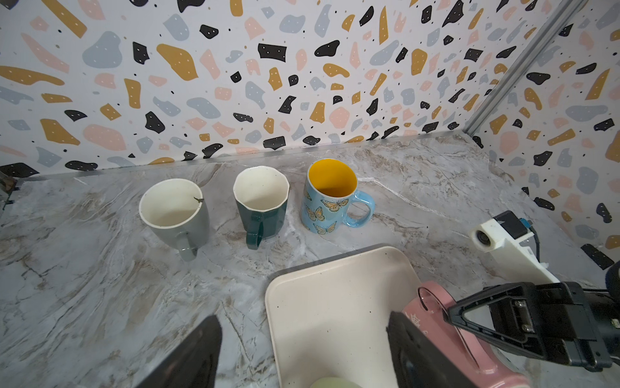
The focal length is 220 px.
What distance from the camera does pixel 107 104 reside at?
378 mm

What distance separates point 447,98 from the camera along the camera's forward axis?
62.1 centimetres

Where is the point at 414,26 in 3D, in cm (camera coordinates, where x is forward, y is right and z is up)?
(44.4, 22.1, 33.6)

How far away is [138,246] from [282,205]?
26.2 cm

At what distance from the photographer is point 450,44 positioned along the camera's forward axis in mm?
499

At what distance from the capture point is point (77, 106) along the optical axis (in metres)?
0.367

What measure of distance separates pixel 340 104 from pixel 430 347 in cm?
53.4

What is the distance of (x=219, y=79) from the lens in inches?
15.97

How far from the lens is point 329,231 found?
1.384 feet

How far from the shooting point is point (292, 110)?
504 millimetres

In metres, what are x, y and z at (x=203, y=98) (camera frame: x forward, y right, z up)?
(0.422, -0.199, 0.191)

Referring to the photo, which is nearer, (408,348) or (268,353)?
(408,348)

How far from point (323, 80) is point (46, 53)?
43.7cm

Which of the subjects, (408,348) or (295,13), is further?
(295,13)

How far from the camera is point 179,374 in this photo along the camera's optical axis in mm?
65

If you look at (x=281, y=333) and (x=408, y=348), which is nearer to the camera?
(x=408, y=348)

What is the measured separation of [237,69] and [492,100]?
0.740m

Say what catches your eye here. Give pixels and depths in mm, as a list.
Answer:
- pink mug (496,371): 220 mm
- grey mug (174,212): 344 mm
